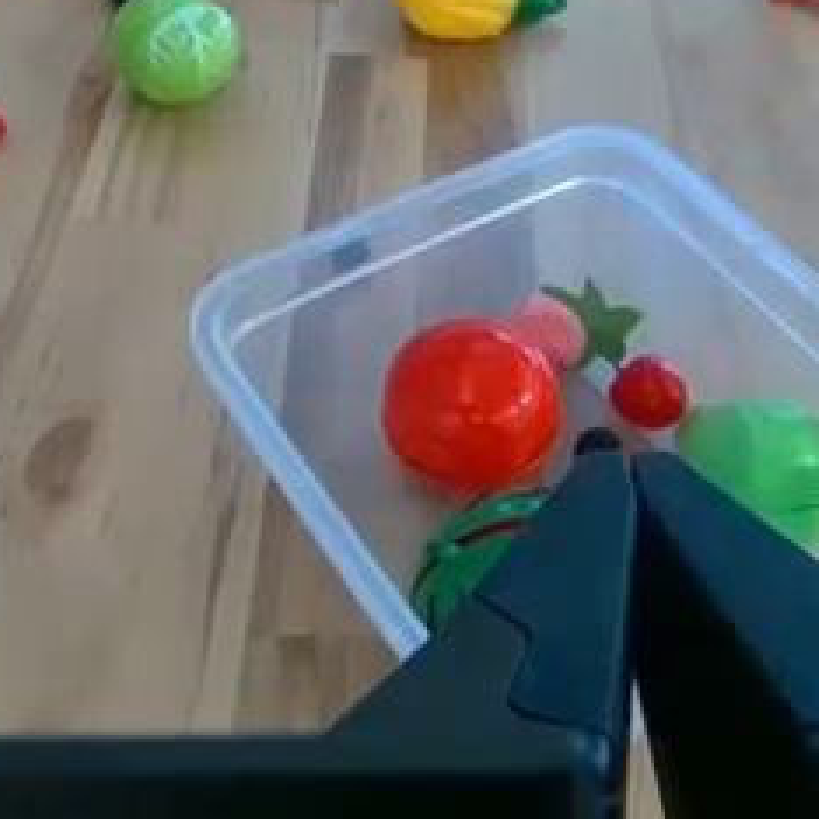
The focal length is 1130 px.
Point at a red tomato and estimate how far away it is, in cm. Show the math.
Pixel: (477, 407)
Edges: (385, 393), (562, 415)
Span in pixels = sqrt((562 - 385)^2 + (415 - 393)^2) = 178 px
True span: about 5.4 cm
Distance from the camera = focal length * true span / span in pixels = 1130 * 5.4 / 178 = 34.3 cm
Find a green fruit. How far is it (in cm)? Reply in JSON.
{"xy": [757, 446], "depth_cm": 31.1}
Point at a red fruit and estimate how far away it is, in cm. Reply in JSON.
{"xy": [645, 386], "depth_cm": 36.3}
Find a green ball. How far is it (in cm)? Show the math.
Pixel: (180, 50)
Edges: (113, 43), (239, 43)
Span in pixels = 239 - 113 = 126 px
True span: about 4.9 cm
Distance from the camera = focal length * true span / span in pixels = 1130 * 4.9 / 126 = 43.9 cm
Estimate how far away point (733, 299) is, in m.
0.43
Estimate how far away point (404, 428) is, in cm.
34.0
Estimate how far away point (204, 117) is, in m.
0.47
